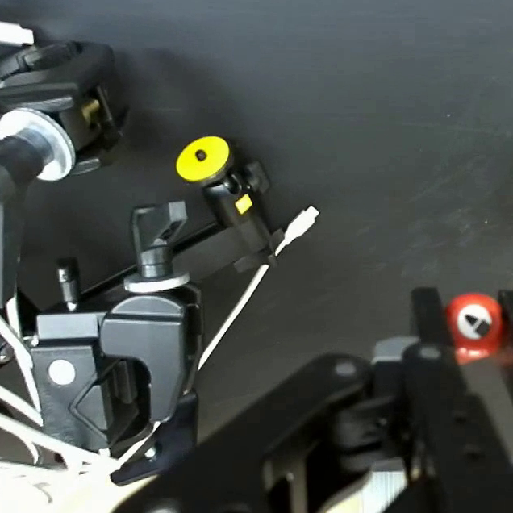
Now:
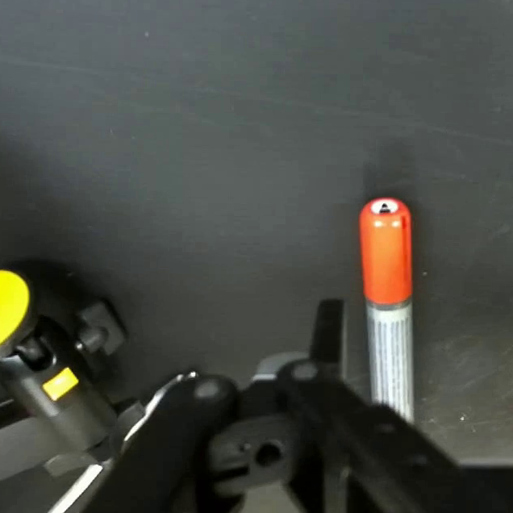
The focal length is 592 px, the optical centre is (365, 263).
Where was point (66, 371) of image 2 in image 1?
[246, 196]
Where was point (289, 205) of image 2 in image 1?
[364, 80]
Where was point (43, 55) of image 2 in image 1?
[226, 7]
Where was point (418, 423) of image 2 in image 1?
[457, 230]
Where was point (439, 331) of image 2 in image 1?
[462, 156]
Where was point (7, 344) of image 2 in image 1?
[219, 173]
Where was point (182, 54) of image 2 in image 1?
out of view
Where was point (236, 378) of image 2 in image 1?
[339, 209]
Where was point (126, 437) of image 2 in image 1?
[277, 250]
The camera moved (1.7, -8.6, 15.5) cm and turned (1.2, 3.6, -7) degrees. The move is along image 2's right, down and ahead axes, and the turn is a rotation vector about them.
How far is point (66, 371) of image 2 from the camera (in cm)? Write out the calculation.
Match in image 1: (246, 196)
Lens distortion: small
Without the rotation = (246, 196) rotated by (-1.2, -3.6, 7) degrees = (216, 191)
Parallax in y = 191 − 371 = -180 px
Pixels from centre = 191 − 263 = -72 px
Depth = (focal length × move down − pixels from centre × move ahead) ÷ parallax = (592 × (-8.6) − (-72) × 15.5) ÷ (-180) = (-5091.2 − (-1116)) ÷ (-180) = -3975.2 ÷ (-180) = 22.1 cm
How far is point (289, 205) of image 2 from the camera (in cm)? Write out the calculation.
Match in image 1: (364, 80)
Lens distortion: small
Without the rotation = (364, 80) rotated by (-1.2, -3.6, 7) degrees = (348, 92)
Parallax in y = 92 − 205 = -113 px
Pixels from centre = 92 − 263 = -171 px
Depth = (focal length × move down − pixels from centre × move ahead) ÷ parallax = (592 × (-8.6) − (-171) × 15.5) ÷ (-113) = (-5091.2 − (-2650.5)) ÷ (-113) = -2440.7 ÷ (-113) = 21.6 cm
